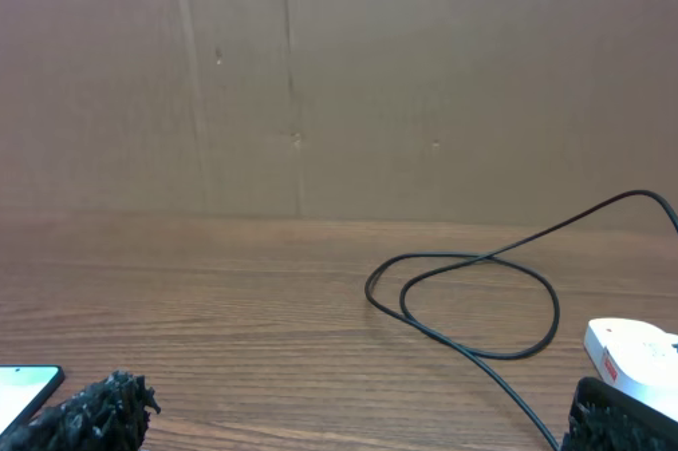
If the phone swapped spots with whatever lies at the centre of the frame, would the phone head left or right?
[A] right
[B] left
[A] right
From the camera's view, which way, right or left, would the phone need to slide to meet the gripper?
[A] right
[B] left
[A] right
